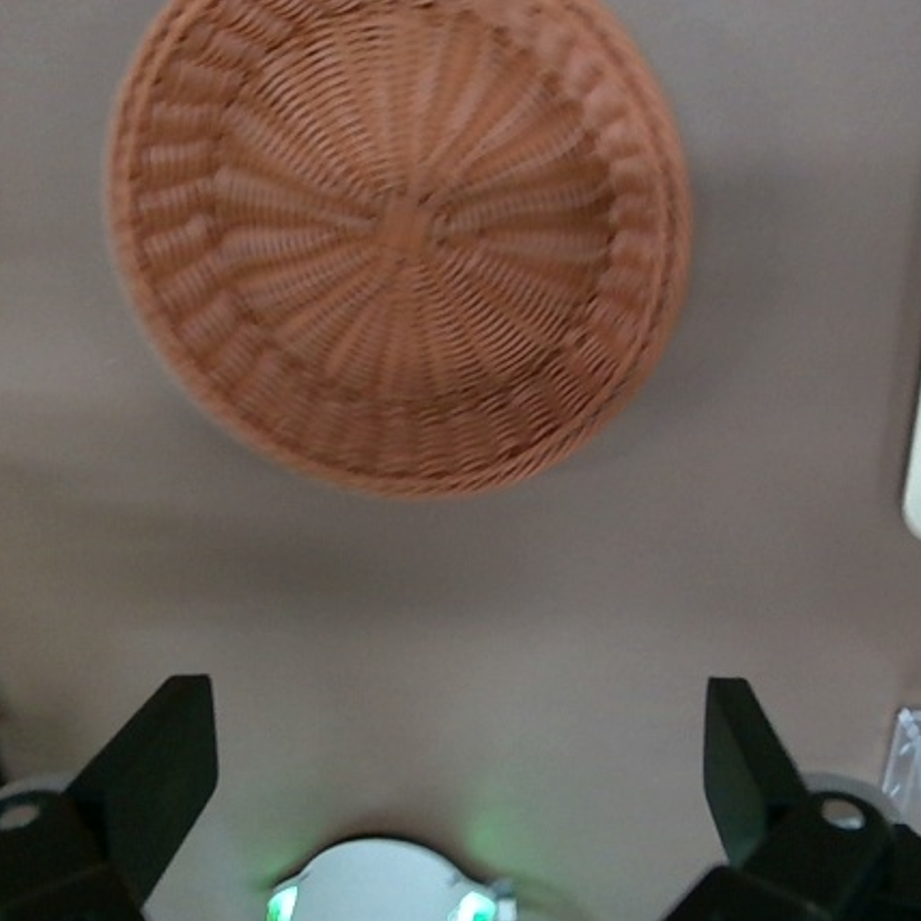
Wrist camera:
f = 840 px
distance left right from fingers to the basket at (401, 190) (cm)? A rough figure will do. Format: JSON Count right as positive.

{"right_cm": -5}

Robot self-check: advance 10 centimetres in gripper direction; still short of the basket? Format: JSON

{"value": true}

